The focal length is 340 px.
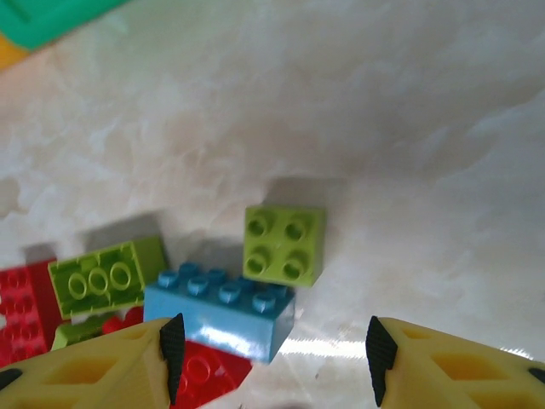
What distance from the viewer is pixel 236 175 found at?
6.52 inches

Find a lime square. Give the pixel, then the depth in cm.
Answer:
(283, 244), 13.9 cm

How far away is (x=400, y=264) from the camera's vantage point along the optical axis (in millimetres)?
144

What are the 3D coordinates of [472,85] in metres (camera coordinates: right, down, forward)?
(0.077, -0.047, 0.128)

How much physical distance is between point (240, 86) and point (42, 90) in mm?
135

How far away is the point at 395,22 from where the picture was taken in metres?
0.134

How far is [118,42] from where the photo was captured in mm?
181

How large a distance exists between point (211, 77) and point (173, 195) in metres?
0.064

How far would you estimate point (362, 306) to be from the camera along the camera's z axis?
15.1cm

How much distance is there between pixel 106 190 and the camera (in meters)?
0.195

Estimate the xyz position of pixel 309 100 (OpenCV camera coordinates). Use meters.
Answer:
(0.016, -0.048, 0.150)

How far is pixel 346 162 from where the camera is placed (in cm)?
14.7

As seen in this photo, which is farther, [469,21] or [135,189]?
[135,189]

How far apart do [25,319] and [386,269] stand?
0.700 ft

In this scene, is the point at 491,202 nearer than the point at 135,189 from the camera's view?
Yes

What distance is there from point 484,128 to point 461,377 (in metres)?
0.097

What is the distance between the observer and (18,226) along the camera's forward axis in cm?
22.5

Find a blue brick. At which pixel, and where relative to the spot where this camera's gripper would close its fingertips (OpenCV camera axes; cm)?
(223, 311), offset (-2.1, 0.8, 4.6)
